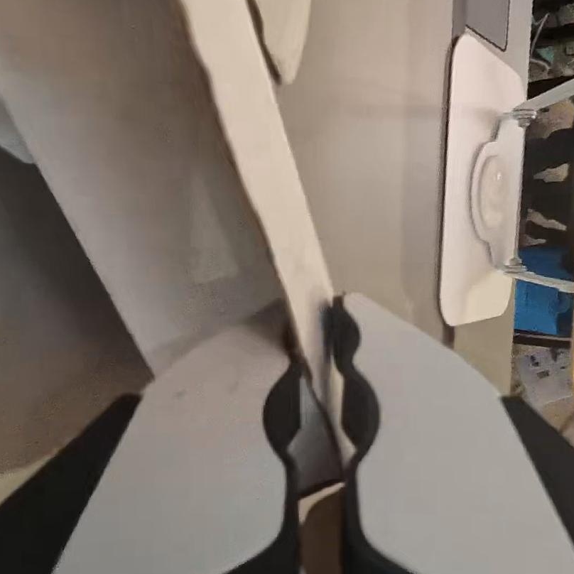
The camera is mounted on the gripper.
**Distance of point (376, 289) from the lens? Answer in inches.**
15 in.

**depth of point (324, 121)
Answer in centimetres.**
33 cm.

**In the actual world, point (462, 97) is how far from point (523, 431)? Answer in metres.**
0.42 m.

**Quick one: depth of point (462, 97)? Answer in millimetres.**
455 mm.

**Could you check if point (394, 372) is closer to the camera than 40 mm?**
No.

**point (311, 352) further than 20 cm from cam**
No.

